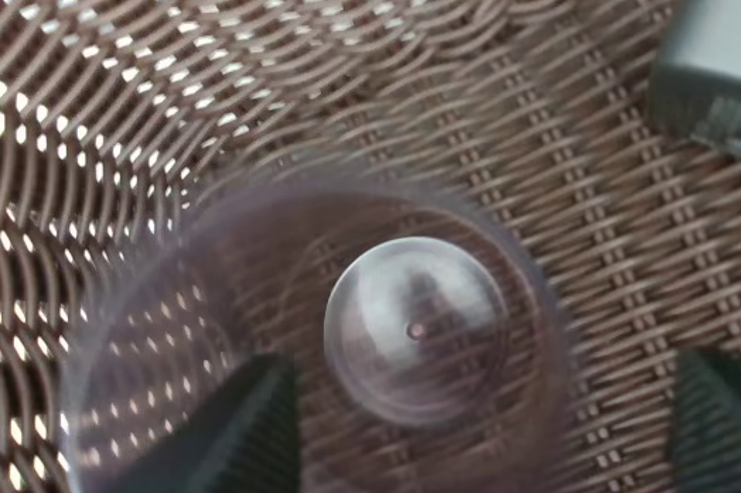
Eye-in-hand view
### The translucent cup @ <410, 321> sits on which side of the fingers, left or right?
left

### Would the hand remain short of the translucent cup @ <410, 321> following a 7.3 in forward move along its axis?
nope

